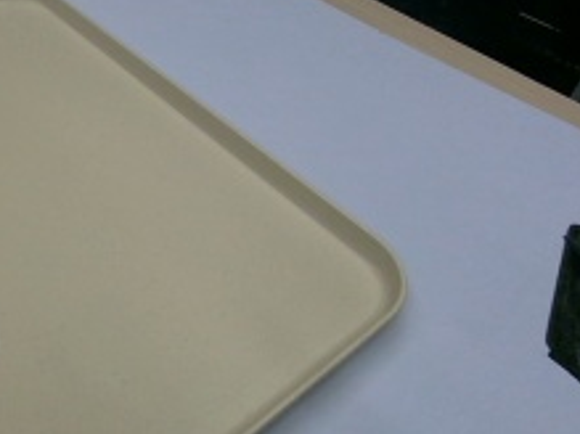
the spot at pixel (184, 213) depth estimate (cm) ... 29
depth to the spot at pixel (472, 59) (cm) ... 52
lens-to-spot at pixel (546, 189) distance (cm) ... 38
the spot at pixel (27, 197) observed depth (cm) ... 28
